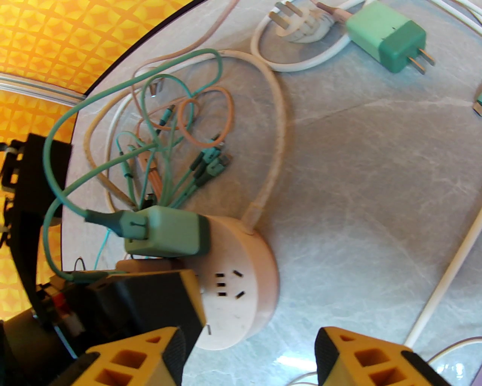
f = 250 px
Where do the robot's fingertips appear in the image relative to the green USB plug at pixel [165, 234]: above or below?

The robot's fingertips appear below the green USB plug at pixel [165, 234] in the image.

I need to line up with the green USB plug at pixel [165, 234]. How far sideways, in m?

Centering the tool tip on the green USB plug at pixel [165, 234] calls for a sideways translation of 0.047 meters left.

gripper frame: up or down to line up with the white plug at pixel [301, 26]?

For pointing at the white plug at pixel [301, 26], the required vertical shift in the gripper's frame is up.

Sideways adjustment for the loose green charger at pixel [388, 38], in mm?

The horizontal offset in the image from the tool tip to the loose green charger at pixel [388, 38] is 88 millimeters right.

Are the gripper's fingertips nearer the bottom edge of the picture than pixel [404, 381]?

No.

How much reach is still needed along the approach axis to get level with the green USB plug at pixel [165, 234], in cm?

Measured along the approach axis, the fingertips are short of the green USB plug at pixel [165, 234] by 6.1 centimeters.

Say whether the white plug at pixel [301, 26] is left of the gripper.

no

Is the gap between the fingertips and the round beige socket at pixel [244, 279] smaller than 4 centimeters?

no

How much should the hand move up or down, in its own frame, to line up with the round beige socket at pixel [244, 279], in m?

In gripper coordinates, the vertical correction needed to align with the round beige socket at pixel [244, 279] is 0.025 meters down.

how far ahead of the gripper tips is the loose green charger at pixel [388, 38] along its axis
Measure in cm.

In the gripper's forward direction, the gap from the tips to the loose green charger at pixel [388, 38] measures 8.4 centimeters.

